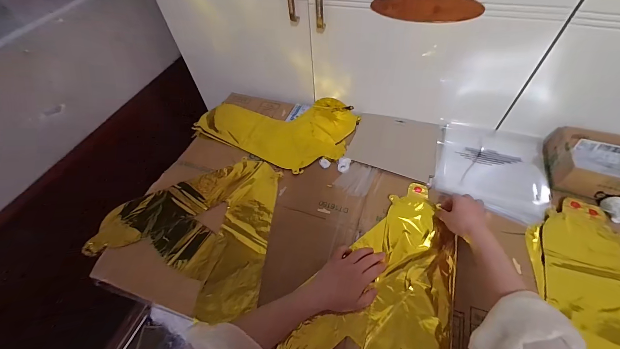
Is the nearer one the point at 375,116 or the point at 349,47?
the point at 349,47

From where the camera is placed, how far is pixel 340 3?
55.8 centimetres

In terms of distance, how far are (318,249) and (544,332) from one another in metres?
0.331

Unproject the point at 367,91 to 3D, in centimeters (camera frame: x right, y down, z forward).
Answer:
(14.6, -21.3, 70.8)

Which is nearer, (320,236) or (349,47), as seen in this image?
(320,236)

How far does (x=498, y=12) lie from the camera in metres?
0.542

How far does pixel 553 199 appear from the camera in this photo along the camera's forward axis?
564 mm

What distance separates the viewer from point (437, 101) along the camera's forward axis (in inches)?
27.73

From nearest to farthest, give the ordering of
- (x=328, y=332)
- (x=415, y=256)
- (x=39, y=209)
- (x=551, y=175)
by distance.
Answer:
(x=328, y=332)
(x=415, y=256)
(x=551, y=175)
(x=39, y=209)

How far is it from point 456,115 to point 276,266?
0.579 m

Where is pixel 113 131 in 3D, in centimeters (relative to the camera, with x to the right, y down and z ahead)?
(-62.2, -13.6, 87.5)

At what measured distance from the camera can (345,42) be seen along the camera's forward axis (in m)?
0.621

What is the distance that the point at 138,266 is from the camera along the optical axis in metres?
0.605

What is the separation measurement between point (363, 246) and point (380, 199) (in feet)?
0.366

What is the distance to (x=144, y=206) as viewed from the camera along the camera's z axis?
24.61 inches

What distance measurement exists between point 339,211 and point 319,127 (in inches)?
10.46

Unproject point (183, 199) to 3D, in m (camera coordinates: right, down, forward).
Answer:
(-0.288, 0.057, 0.628)

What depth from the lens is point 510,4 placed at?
52.6 cm

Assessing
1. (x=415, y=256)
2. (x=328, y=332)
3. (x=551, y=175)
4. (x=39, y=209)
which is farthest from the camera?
(x=39, y=209)

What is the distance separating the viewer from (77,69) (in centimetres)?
84.7

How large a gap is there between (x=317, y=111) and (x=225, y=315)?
0.541 m

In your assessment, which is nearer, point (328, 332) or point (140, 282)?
point (328, 332)

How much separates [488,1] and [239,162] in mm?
618
